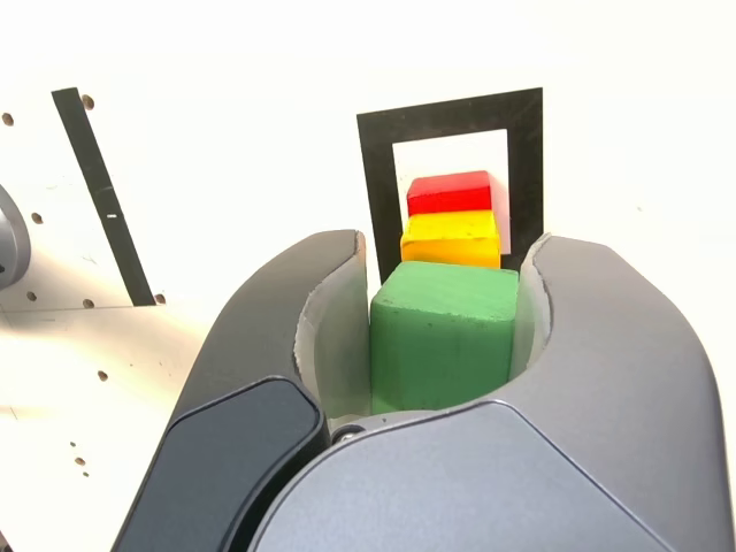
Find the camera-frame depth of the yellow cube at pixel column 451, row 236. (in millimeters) 186 millimetres or so.
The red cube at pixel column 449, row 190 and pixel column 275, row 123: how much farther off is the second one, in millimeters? Around 39 millimetres deeper.
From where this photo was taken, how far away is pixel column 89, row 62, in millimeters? The camera is 264 millimetres from pixel column 89, row 62.
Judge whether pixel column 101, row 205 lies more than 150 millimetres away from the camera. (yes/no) yes
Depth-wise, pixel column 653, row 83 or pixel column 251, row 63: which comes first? Pixel column 653, row 83 is nearer the lens.
